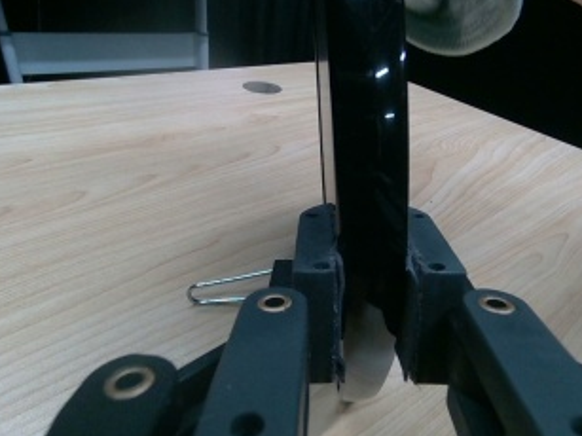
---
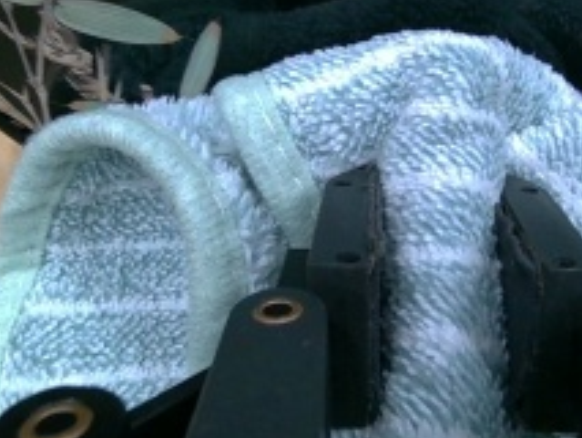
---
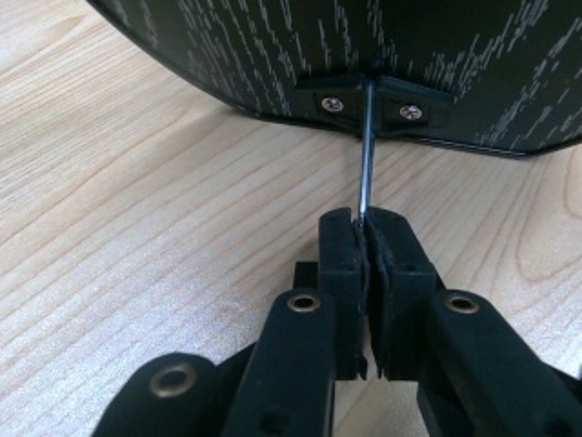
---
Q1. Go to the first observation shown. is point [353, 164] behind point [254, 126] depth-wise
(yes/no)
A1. No.

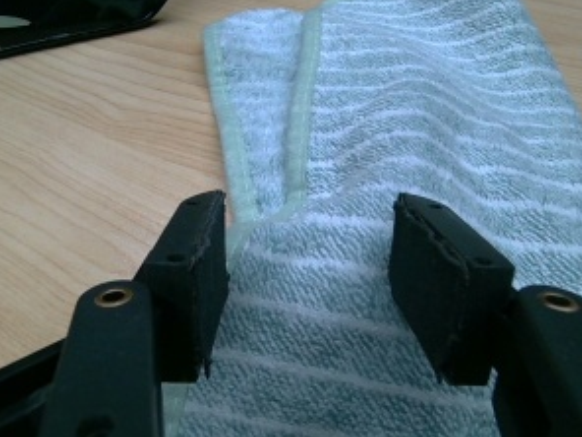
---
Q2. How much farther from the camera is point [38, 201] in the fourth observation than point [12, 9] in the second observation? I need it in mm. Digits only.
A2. 54

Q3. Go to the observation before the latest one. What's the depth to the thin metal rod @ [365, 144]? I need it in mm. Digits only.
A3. 99

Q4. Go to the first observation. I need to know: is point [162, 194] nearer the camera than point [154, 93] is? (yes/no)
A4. Yes.

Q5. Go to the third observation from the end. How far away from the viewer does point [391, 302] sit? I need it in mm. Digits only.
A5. 85

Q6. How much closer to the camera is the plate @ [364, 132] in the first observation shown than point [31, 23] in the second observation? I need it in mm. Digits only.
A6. 26

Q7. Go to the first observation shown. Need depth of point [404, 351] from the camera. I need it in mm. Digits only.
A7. 85

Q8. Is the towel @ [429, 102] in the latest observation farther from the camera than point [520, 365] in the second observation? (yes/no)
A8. Yes.

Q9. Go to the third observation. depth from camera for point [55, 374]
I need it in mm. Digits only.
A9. 105

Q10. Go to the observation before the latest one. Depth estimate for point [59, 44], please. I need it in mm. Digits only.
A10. 187

